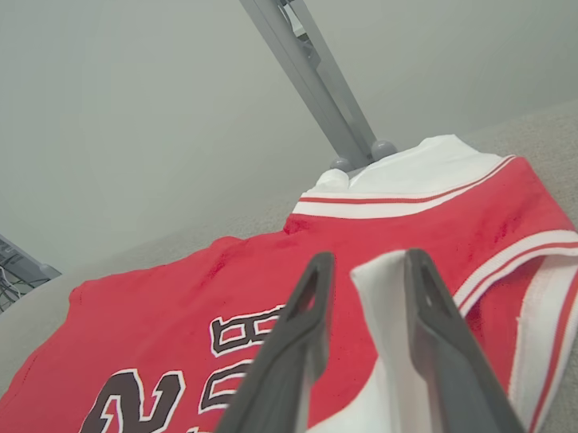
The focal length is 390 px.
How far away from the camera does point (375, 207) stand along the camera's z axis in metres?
0.239

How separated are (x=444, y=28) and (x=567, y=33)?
14.6 cm

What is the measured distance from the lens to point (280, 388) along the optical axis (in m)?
0.066

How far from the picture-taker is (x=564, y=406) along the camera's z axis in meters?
0.111

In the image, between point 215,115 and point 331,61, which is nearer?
point 331,61

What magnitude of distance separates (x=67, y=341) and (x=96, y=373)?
0.090m

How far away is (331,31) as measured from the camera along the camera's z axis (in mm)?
525

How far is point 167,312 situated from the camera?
0.969 feet

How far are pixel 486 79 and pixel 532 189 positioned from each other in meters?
0.390

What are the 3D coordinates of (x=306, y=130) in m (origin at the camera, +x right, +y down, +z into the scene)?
(0.028, -0.135, 0.633)

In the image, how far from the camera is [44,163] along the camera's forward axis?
34.89 inches

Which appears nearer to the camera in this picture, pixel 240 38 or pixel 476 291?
pixel 476 291

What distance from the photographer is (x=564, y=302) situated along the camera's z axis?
13.3 cm

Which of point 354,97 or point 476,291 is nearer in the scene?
point 476,291

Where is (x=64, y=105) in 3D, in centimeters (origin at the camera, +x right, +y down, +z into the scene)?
(-37.8, -18.9, 75.5)

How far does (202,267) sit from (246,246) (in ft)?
0.130

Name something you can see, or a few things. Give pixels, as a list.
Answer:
- white sleeve (379,291)

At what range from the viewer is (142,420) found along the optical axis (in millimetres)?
225
